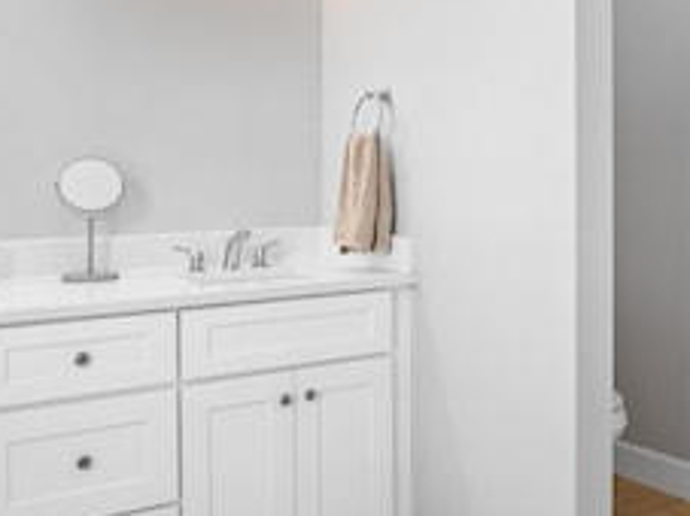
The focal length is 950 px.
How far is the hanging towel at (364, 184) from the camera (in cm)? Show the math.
Edge pixels: (368, 131), (363, 253)
Actual span ≈ 36.5 cm
Span in the image = √((368 - 363)² + (253 - 131)²) = 122 px
Distance from the camera = focal length × actual span / span in the image = 950 × 36.5 / 122 = 284.2 cm
